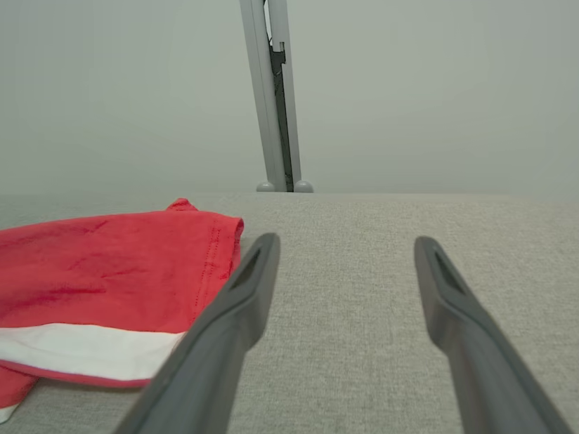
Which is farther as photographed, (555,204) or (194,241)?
(555,204)

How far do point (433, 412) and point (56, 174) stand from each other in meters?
0.887

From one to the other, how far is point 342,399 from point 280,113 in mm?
589

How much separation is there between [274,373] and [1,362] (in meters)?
0.149

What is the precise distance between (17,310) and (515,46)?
0.702m

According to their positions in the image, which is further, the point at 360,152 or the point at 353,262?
the point at 360,152

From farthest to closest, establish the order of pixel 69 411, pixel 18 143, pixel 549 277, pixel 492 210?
pixel 18 143, pixel 492 210, pixel 549 277, pixel 69 411

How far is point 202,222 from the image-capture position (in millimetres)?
283

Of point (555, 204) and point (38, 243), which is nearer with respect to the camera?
point (38, 243)

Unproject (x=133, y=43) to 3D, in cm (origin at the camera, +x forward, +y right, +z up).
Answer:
(65.0, -26.9, 30.3)

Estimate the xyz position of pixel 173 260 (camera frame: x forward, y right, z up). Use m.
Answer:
(0.260, -0.081, -0.031)

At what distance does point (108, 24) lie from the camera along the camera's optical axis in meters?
0.644

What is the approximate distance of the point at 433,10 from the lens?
52.5cm

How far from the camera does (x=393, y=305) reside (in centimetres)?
22.3

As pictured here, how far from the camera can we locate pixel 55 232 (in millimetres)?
268

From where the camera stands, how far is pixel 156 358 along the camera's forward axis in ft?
0.686

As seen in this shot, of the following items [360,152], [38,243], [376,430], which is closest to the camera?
[376,430]

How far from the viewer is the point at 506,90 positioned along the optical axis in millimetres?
551

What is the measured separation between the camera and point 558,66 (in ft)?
1.684

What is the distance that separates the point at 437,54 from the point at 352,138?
207 mm

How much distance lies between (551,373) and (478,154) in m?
0.543

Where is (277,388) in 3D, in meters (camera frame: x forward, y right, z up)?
(0.185, -0.007, -0.092)

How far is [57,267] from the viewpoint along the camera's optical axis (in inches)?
10.02
